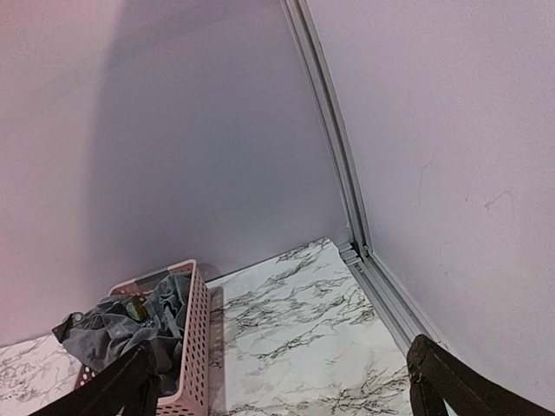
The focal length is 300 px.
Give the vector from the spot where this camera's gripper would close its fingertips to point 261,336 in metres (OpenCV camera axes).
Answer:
(-0.028, 0.149, 0.336)

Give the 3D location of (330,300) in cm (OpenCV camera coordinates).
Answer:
(8.3, 14.9, 45.1)

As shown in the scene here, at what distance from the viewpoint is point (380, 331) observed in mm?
367

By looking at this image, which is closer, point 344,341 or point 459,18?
point 459,18

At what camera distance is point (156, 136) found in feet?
1.519

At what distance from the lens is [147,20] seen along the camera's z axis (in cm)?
38.1

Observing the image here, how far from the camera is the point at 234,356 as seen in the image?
0.408 metres

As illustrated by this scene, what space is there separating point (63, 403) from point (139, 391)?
33 millimetres

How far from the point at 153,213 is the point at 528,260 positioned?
54.7cm

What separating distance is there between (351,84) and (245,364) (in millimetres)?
425

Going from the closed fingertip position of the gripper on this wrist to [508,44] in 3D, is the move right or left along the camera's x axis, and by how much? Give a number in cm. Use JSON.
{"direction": "right", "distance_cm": 13.0}

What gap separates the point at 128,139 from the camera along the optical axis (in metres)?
0.455

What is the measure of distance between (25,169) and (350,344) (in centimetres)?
64.9

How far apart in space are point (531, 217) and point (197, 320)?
1.478 ft

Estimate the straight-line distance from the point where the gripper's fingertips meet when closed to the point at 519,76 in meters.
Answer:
0.190

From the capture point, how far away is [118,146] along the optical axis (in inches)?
17.93

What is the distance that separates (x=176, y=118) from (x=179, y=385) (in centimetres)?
39.9

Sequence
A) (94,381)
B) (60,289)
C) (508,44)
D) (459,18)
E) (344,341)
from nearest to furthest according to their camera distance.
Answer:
(94,381) < (508,44) < (459,18) < (344,341) < (60,289)

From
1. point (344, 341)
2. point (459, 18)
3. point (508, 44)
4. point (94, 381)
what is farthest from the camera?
point (344, 341)

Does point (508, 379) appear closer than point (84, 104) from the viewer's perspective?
Yes

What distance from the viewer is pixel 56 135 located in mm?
420

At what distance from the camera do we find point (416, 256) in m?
0.382

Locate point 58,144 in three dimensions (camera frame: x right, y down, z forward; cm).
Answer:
(-40.0, -11.3, 42.6)

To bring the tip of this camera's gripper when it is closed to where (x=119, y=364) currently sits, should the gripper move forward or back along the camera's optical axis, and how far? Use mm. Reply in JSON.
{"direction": "back", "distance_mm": 21}

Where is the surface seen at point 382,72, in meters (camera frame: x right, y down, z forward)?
(0.111, -0.143, 0.280)

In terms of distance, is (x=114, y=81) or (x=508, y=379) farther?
(x=114, y=81)

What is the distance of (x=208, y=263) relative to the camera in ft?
1.905
